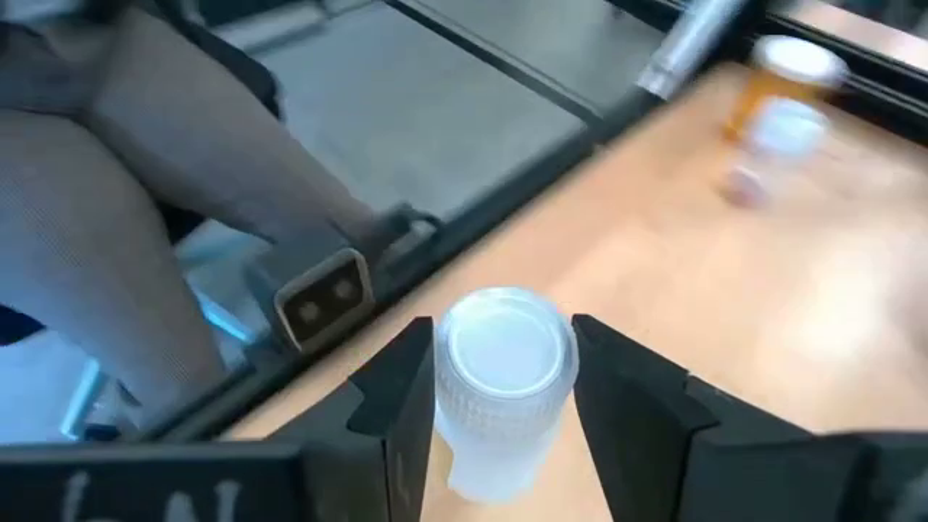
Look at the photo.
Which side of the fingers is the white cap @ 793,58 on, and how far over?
right 21.0 cm
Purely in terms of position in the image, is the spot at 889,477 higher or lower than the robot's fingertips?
lower
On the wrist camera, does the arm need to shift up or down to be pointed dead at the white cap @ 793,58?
up
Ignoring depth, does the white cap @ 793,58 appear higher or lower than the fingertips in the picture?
higher
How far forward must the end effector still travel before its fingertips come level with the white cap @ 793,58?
24.0 cm
